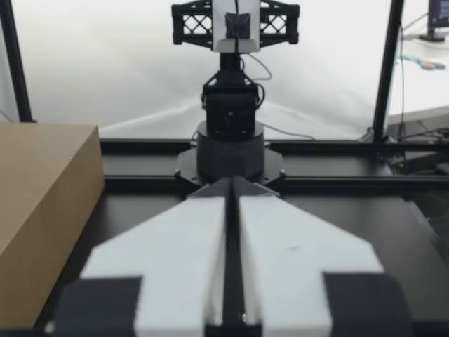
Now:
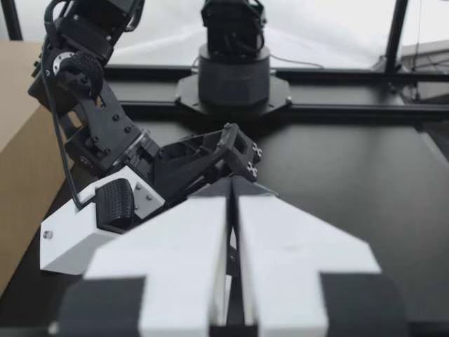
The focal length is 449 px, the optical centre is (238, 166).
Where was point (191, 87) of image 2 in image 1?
[190, 161]
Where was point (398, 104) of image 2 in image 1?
[387, 175]
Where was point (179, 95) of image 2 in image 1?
[178, 169]
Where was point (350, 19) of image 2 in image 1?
[338, 93]
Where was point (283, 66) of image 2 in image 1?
[276, 138]
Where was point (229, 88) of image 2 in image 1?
[226, 163]
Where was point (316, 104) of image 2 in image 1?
[309, 176]
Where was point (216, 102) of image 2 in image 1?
[214, 176]
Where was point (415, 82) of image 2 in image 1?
[402, 152]
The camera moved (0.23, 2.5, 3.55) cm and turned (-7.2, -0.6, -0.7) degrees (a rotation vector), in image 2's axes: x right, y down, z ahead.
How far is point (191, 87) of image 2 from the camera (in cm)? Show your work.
In image 1: (190, 161)
Lens distortion: small
Corrected for the turn = (190, 161) rotated by (7.2, 0.6, 0.7) degrees = (195, 104)
Shift in y = 104 - 87 = 17 px
Pixels from centre = 104 - 166 = -62 px
Depth = (focal length * move down - pixels from centre * move ahead) / shift = (449 * 2.5 - (-62) * 3.55) / 17 = (1122.5 - (-220.1)) / 17 = 1342.6 / 17 = 79.0 cm
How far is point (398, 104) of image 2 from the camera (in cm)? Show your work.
In image 1: (387, 175)
Lens distortion: small
Corrected for the turn = (387, 175) rotated by (7.2, 0.6, 0.7) degrees = (393, 120)
Shift in y = 120 - 104 = 16 px
Pixels from centre = 120 - 166 = -46 px
Depth = (focal length * move down - pixels from centre * move ahead) / shift = (449 * 2.5 - (-46) * 3.55) / 16 = (1122.5 - (-163.3)) / 16 = 1285.8 / 16 = 80.4 cm
